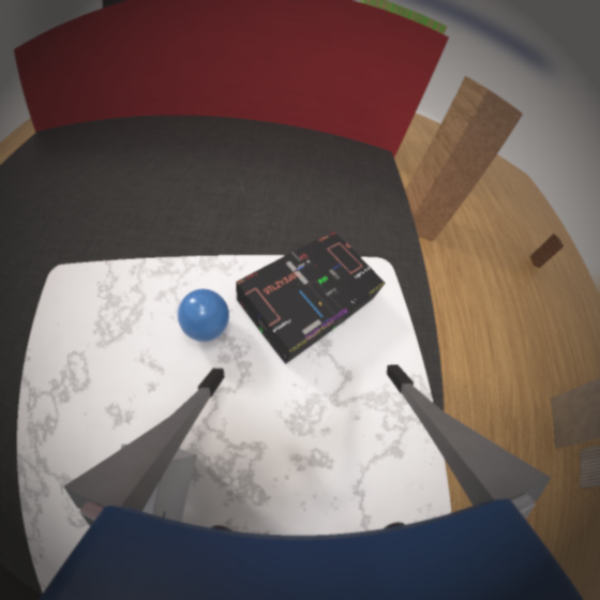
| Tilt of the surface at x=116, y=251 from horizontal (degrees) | 0 degrees |
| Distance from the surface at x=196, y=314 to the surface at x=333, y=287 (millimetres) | 114 mm |
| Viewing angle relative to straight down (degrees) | 32 degrees |
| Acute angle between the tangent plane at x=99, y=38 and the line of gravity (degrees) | 0 degrees |
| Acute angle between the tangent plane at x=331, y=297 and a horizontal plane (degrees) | 0 degrees |
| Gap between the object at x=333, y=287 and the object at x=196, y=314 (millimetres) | 14 mm |
